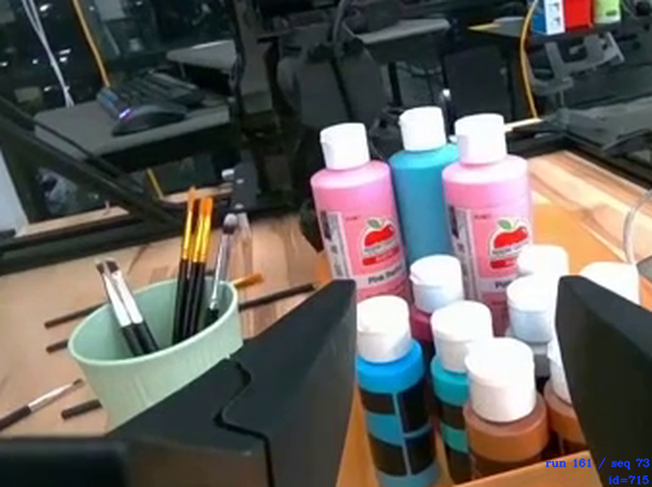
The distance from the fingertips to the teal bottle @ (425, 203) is 27.5 cm.
